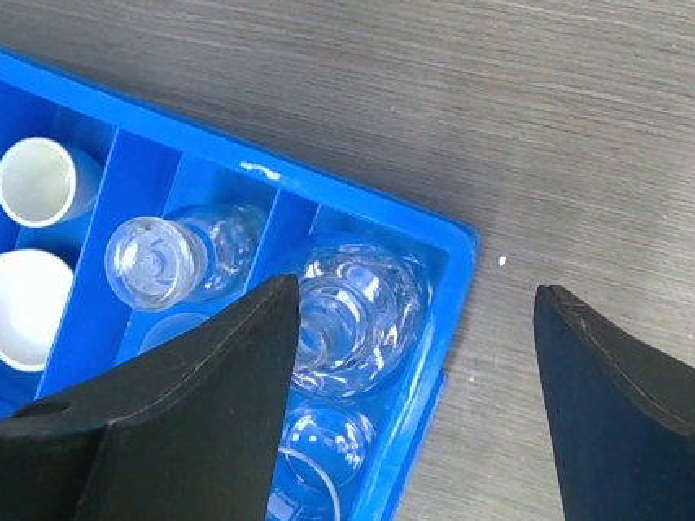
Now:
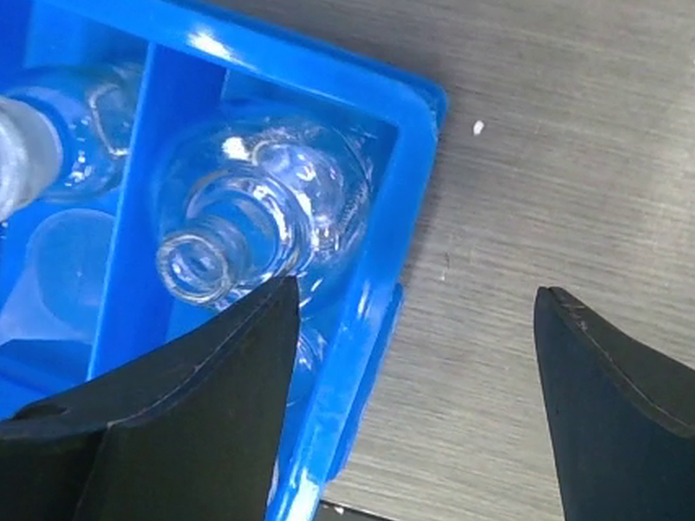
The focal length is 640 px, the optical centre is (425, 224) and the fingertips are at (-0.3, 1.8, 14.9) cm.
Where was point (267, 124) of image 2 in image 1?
[347, 250]
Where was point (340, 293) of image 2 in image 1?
[394, 384]
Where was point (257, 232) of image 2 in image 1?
[341, 326]
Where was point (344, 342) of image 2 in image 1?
[393, 427]
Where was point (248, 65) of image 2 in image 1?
[332, 204]
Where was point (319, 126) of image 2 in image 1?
[384, 253]
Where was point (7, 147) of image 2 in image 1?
[180, 256]
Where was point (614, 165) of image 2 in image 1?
[606, 292]
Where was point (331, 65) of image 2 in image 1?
[395, 207]
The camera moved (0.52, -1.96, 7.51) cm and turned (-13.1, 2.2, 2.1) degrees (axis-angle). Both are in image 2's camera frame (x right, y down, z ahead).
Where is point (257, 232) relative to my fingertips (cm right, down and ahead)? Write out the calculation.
In image 1: (341, 326)
Lens distortion: small
With the camera's turn undone = (341, 326) rotated by (13.1, -2.2, -2.1) degrees = (318, 182)
Shift in x = 318 - 257 = 61 px
Pixels from centre = 318 - 425 = -107 px
Depth = (focal length * move right - pixels from centre * move ahead) / shift = (640 * 0.52 - (-107) * 7.51) / 61 = (332.8 - (-803.57)) / 61 = 1136.37 / 61 = 18.6 cm
Right of the camera = (x - centre x) * depth / focal length = (257 - 425) * 18.6 / 640 = -4.9 cm
Down from the camera = (y - centre y) * depth / focal length = (232 - 224) * 18.6 / 640 = 0.2 cm
From the fingertips = (right, down, depth) - fingertips = (-4.9, 0.2, 18.6) - (-0.3, 1.8, 14.9) = (-4.6, -1.6, 3.7) cm
Would closing now pinch that exact spot? no
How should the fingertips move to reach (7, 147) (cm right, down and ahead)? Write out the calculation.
In image 1: (180, 256)
Lens distortion: small
With the camera's turn undone = (180, 256) rotated by (13.1, -2.2, -2.1) degrees = (146, 118)
Shift in x = 146 - 7 = 139 px
Pixels from centre = 146 - 425 = -279 px
Depth = (focal length * move right - pixels from centre * move ahead) / shift = (640 * 0.52 - (-279) * 7.51) / 139 = (332.8 - (-2095.29)) / 139 = 2428.09 / 139 = 17.5 cm
Right of the camera: about -11.6 cm
Down from the camera: about -2.1 cm
From the fingertips = (right, down, depth) - fingertips = (-11.6, -2.1, 17.5) - (-0.3, 1.8, 14.9) = (-11.3, -3.9, 2.6) cm
Would closing now pinch that exact spot? no
